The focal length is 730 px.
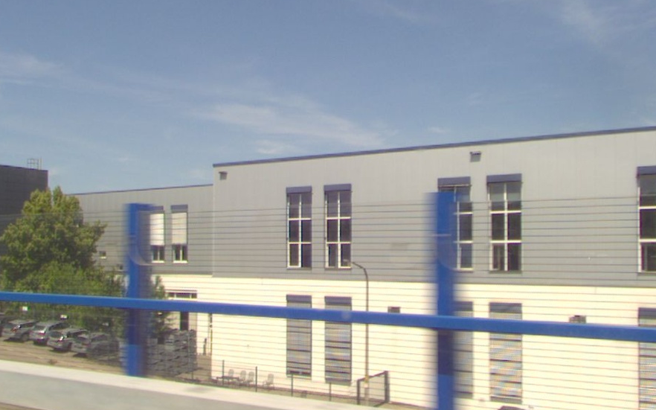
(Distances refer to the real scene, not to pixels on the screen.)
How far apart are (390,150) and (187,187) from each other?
27558 mm

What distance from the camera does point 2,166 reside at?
73614mm

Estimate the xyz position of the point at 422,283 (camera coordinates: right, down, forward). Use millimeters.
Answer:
(5671, 4572, 44618)

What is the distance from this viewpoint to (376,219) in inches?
1830

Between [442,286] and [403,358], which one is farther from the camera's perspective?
[403,358]

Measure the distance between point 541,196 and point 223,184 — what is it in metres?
22.7

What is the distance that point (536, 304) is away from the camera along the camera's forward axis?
4113 cm

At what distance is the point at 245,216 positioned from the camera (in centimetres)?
5179

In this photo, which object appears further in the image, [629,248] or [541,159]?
[541,159]

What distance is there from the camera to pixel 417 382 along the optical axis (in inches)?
1745

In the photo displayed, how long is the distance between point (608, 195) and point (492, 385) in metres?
12.0

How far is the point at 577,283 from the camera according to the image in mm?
40060

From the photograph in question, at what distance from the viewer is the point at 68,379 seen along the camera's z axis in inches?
1737

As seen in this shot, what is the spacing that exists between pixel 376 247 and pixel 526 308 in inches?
394

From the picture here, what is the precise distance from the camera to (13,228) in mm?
65918

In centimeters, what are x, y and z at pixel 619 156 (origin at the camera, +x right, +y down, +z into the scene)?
(1532, -242, 3943)

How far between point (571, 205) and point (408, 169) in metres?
9.99

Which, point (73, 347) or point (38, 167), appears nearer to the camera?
point (73, 347)

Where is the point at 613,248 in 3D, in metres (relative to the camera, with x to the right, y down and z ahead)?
(15.04, 2.23, 39.23)

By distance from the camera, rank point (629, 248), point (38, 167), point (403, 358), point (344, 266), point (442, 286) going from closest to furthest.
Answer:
point (442, 286) → point (629, 248) → point (403, 358) → point (344, 266) → point (38, 167)

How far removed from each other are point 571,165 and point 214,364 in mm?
27855

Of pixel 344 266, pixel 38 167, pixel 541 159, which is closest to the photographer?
pixel 541 159

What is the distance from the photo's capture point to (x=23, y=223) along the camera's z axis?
6622 centimetres
